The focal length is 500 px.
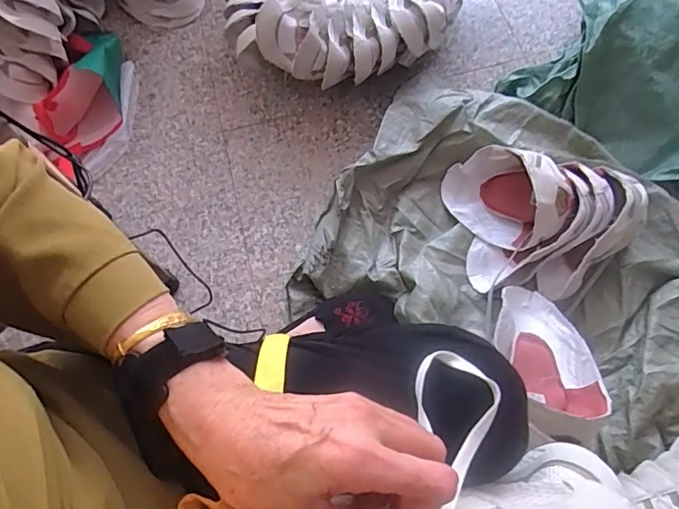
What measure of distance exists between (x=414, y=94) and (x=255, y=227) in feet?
1.07

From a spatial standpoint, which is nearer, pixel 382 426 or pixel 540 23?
pixel 382 426

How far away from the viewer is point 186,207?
2.657ft

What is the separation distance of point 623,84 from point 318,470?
0.75 meters

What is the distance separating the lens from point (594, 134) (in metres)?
0.77

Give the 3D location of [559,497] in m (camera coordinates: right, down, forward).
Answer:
(0.134, 0.149, 0.303)

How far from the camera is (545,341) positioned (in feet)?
2.14

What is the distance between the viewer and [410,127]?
760 mm

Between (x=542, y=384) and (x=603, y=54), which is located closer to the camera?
(x=542, y=384)

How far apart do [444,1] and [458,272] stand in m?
0.42

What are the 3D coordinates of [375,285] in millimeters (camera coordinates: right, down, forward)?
(53, 45, 726)

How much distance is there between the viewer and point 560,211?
0.66m

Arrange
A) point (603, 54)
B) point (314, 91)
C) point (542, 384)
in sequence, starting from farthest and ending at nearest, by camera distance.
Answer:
point (314, 91) > point (603, 54) > point (542, 384)

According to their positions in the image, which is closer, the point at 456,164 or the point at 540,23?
the point at 456,164

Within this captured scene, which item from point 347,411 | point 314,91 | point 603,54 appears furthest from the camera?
point 314,91

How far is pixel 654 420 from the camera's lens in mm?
651

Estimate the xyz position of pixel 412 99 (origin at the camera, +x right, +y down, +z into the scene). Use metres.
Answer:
(0.113, -0.239, 0.768)

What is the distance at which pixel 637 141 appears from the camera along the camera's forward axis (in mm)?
763

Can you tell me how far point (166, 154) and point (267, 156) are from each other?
175mm

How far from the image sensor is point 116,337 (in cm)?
26.1

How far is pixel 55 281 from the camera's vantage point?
26.5cm

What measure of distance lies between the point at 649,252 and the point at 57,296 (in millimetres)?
745

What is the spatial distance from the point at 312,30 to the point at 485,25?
0.35 m
